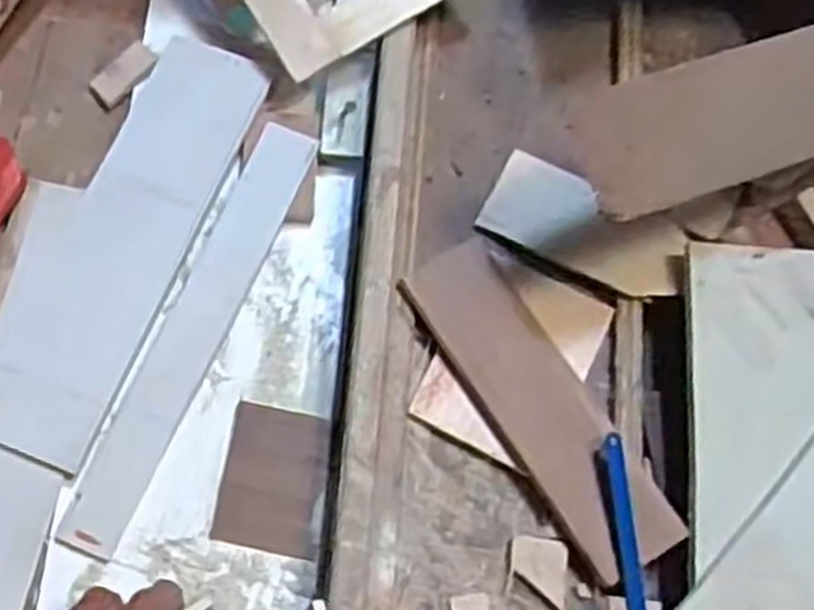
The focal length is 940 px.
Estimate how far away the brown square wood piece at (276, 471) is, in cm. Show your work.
Endpoints: (290, 411), (261, 550)
Actual span ≈ 7.6 cm
Span in the image = sqrt((290 - 261)^2 + (550 - 411)^2) = 142 px
Distance from the camera = focal length * actual span / span in the image = 940 * 7.6 / 142 = 50.3 cm
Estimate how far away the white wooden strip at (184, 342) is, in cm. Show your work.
Endpoints: (299, 132), (78, 549)
Actual span ≈ 25.7 cm
Span in the image = sqrt((299 - 78)^2 + (549 - 132)^2) = 472 px
Distance from the camera = focal length * actual span / span in the image = 940 * 25.7 / 472 = 51.2 cm
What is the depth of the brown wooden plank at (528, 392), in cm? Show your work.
Endpoints: (437, 255), (651, 563)
Actual span ≈ 19.8 cm
Span in the image = sqrt((651 - 437)^2 + (563 - 255)^2) = 375 px
Distance from the camera = focal length * actual span / span in the image = 940 * 19.8 / 375 = 49.6 cm
